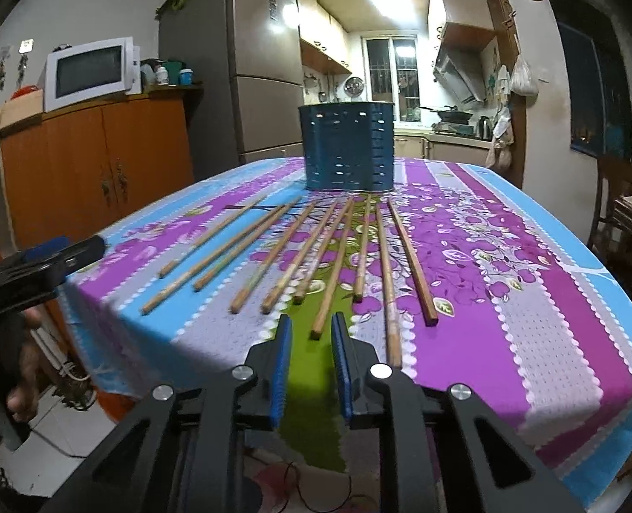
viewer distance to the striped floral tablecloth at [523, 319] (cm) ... 12.7
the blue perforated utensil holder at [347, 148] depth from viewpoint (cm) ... 36.4
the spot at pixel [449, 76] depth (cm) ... 195.2
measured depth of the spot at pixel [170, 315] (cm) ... 16.1
